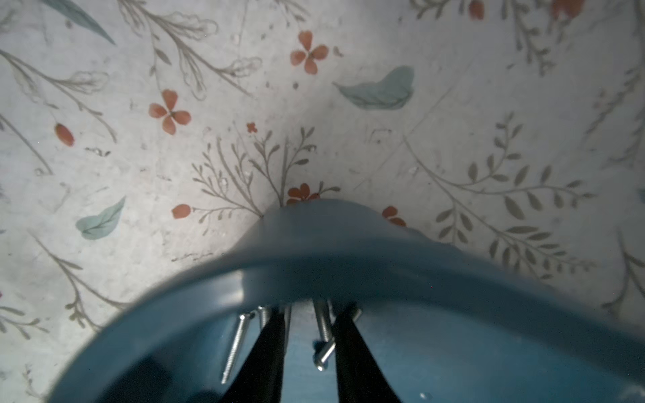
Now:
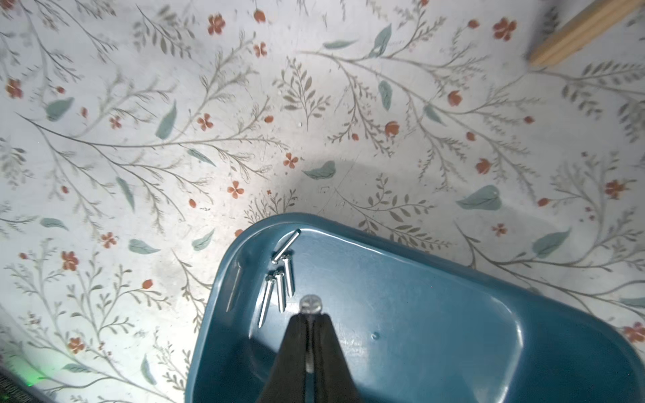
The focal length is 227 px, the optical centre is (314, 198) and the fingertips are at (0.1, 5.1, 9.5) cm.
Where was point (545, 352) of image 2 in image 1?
out of view
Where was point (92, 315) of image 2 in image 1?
out of view
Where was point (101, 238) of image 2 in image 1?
out of view
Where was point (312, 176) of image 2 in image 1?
[358, 100]
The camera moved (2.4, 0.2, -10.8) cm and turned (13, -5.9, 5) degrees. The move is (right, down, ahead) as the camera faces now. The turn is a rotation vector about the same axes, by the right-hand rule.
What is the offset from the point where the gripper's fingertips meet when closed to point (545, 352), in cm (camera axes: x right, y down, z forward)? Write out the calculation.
Same point in image 1: out of view, so can't triangulate
Depth ≈ 16.3 cm
Right of the camera ≈ 16.7 cm
Down from the camera ≈ 10.4 cm
From the fingertips = (right, down, depth) - fingertips = (16.7, 10.4, 16.3) - (0.1, 5.1, 9.5) = (16.6, 5.3, 6.8) cm
Between the fingers? no
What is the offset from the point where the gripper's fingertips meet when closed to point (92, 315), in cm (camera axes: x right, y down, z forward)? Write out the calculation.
Same point in image 1: out of view, so can't triangulate
Depth ≈ 21.8 cm
Right of the camera ≈ -21.4 cm
Down from the camera ≈ 10.6 cm
From the fingertips = (right, down, depth) - fingertips = (-21.4, 10.6, 21.8) - (0.1, 5.1, 9.5) = (-21.5, 5.5, 12.3) cm
Between the fingers? no
